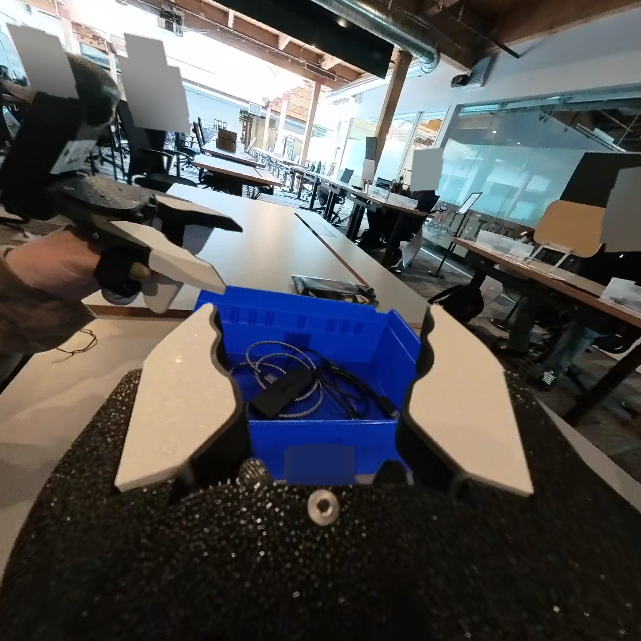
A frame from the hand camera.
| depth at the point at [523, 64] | 3749mm |
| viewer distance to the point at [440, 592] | 40mm |
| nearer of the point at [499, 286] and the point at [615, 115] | The point at [499, 286] |
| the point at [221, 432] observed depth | 67mm |
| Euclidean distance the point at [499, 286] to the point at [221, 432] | 2672mm |
